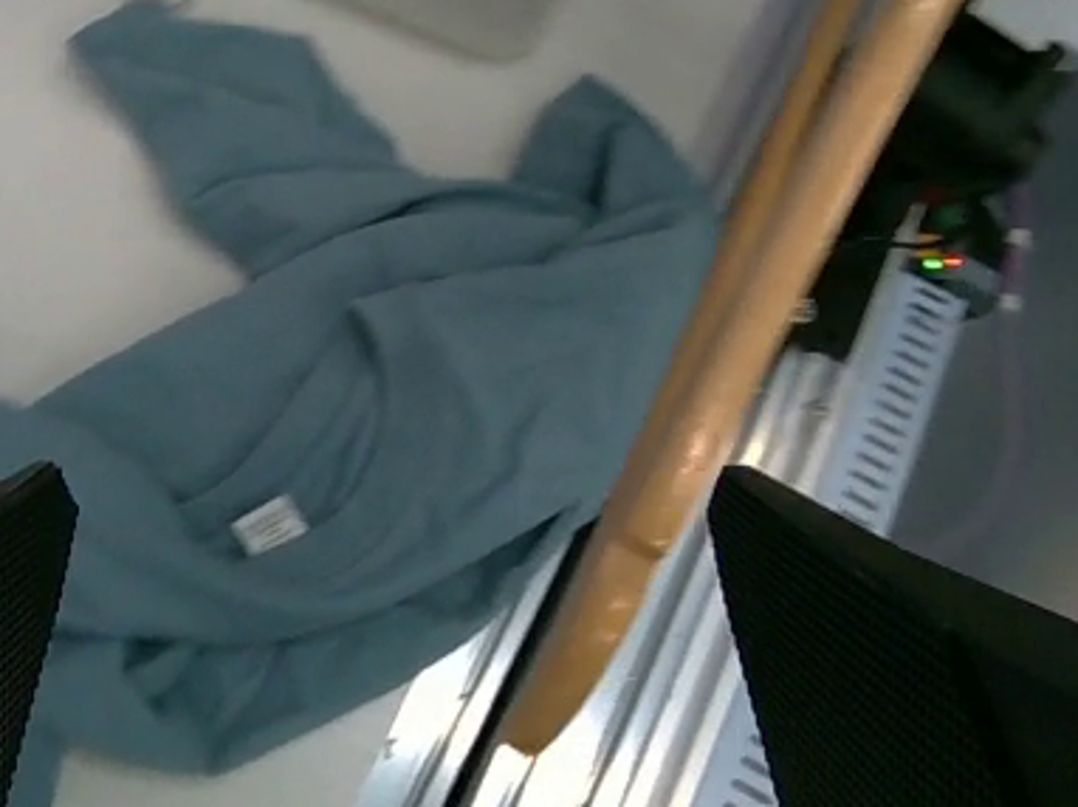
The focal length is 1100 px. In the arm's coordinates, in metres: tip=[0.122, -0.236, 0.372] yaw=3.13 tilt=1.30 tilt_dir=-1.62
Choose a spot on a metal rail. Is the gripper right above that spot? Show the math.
Metal rail: at (627, 794)
Spot straight below the gripper: (285, 734)
Gap right in the image ~ 0.152 m
Gap up in the image ~ -0.020 m
Image right, in the arm's axes = (cos(yaw), sin(yaw)) = (cos(3.13), sin(3.13)) = (-1.000, 0.012)
Image up, in the arm's axes = (-sin(yaw), cos(yaw)) = (-0.012, -1.000)
Move = gap right * image right + gap up * image up = 0.152 * (-1.000, 0.012) + (-0.020) * (-0.012, -1.000) = (-0.152, 0.022) m
Target = tip + move = (0.122, -0.236) + (-0.152, 0.022) = (-0.030, -0.214) m
Length of the move = sqrt((-0.152)**2 + 0.022**2) = 0.154 m
Lined up (within 0.02 m)? 0.154 >= 0.02, so no
